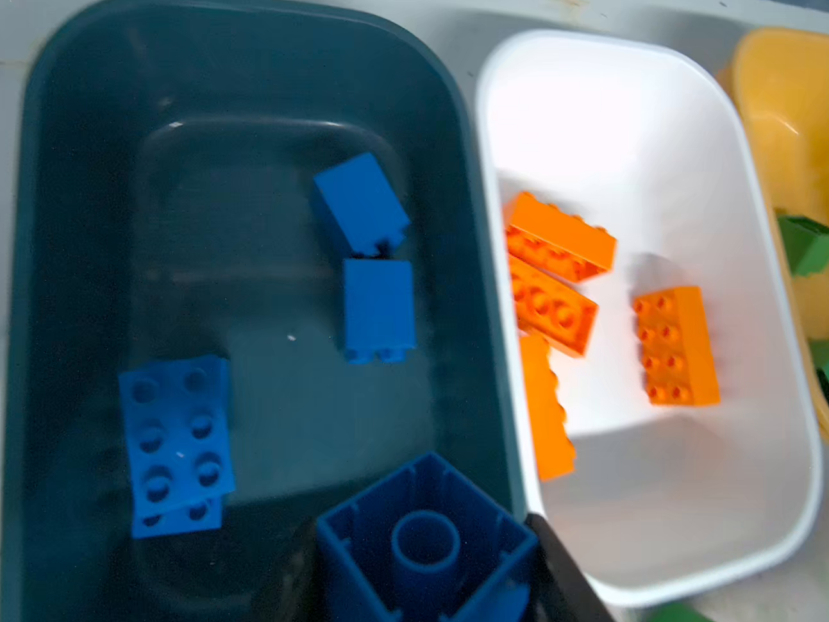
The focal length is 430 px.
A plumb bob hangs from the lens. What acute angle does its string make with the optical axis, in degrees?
17 deg
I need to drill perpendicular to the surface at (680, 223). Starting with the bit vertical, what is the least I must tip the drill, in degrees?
84 deg
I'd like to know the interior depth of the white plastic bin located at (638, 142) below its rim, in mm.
63 millimetres
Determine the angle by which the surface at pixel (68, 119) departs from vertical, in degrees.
7 deg
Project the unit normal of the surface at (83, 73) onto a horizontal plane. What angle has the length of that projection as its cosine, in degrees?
9 deg
